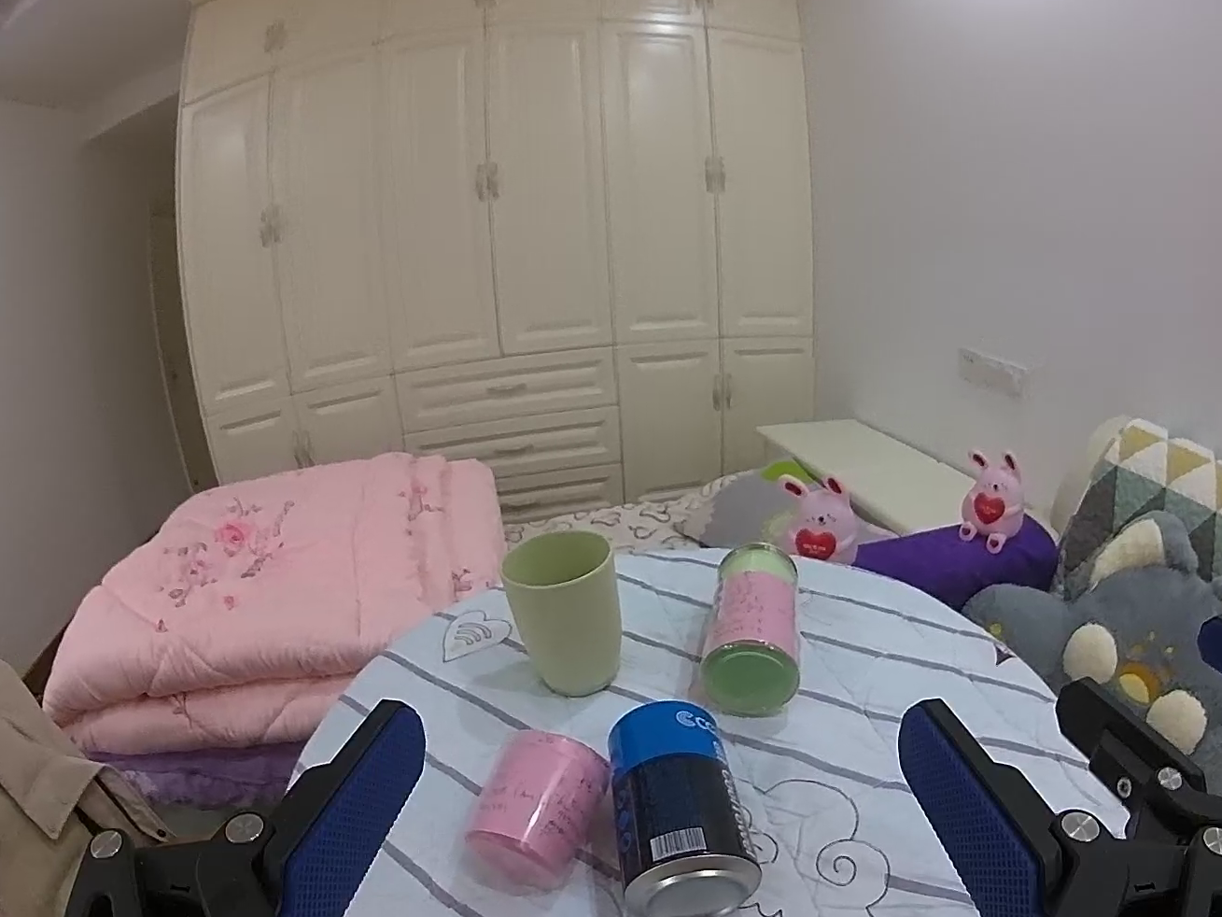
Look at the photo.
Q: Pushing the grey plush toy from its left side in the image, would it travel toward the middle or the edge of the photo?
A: the edge
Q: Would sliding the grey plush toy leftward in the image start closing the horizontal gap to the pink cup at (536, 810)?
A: yes
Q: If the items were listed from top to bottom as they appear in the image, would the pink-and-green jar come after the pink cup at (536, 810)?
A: no
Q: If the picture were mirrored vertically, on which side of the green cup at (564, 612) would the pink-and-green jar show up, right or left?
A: right
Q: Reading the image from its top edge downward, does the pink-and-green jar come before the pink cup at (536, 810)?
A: yes
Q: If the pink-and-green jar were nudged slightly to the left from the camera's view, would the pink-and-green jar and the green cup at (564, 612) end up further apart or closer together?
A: closer together
